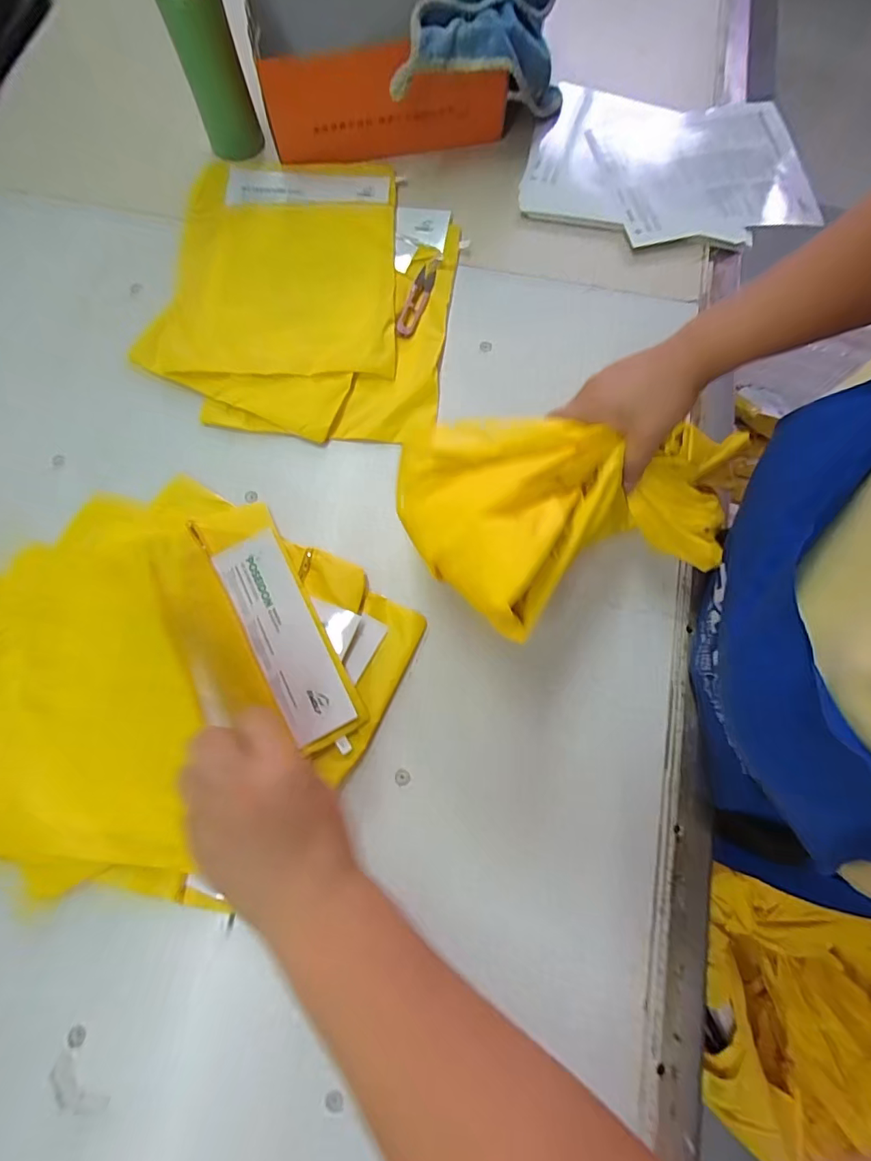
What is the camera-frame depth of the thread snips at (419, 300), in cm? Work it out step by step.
Edges: (437, 251), (400, 338)
Real size across the view ≈ 11.4 cm
Size in pixels = √((437 − 400)² + (338 − 251)²) = 95 px
Focal length ≈ 480 px
Distance from the camera = focal length × real size / size in pixels = 480 × 11.4 / 95 = 57.6 cm
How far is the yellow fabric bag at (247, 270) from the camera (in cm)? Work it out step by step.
Edges: (132, 348), (395, 348)
Real size across the view ≈ 32.0 cm
Size in pixels = 395 − 132 = 263 px
Distance from the camera = focal length × real size / size in pixels = 480 × 32.0 / 263 = 58.4 cm
